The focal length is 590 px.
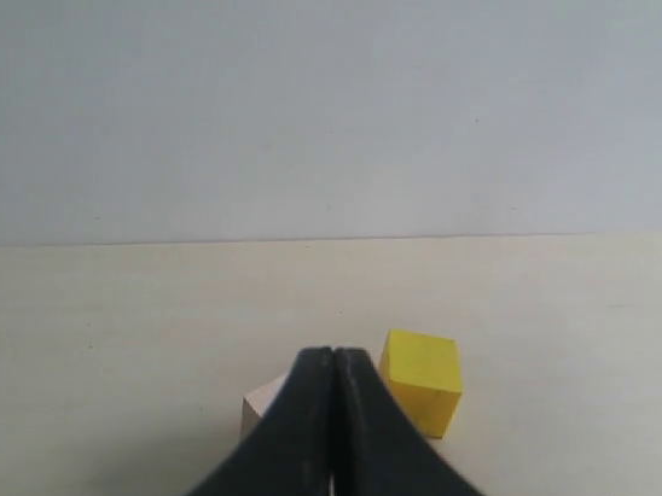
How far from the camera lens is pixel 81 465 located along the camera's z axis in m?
0.449

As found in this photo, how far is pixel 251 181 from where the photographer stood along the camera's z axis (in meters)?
0.649

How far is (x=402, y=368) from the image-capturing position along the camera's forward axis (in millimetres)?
495

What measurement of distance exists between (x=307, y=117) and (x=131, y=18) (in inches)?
7.49

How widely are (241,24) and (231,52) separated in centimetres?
2.7

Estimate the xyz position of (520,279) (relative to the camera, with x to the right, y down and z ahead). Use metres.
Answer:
(0.227, 0.038, 0.715)

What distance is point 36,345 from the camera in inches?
20.88

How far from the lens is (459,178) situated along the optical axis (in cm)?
71.3

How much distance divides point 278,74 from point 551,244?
1.423 feet

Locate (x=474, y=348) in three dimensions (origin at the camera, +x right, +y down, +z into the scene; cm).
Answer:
(14.6, 10.2, 61.1)

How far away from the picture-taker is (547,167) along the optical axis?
2.410 ft

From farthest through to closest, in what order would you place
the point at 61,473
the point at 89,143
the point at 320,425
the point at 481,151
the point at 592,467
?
1. the point at 481,151
2. the point at 89,143
3. the point at 592,467
4. the point at 61,473
5. the point at 320,425

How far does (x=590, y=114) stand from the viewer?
27.55 inches

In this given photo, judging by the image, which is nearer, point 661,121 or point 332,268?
point 332,268

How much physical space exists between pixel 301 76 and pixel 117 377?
32.8 centimetres

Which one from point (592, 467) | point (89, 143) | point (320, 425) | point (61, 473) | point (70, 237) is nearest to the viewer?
point (320, 425)

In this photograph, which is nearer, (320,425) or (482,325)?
(320,425)

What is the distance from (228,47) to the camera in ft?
1.819

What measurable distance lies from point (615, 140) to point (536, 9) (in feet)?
0.727

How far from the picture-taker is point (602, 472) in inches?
20.29

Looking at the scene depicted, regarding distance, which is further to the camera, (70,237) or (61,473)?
(70,237)

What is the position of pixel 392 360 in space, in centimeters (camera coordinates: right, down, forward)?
(5.1, 9.4, 50.0)

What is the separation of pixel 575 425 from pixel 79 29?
0.566 metres
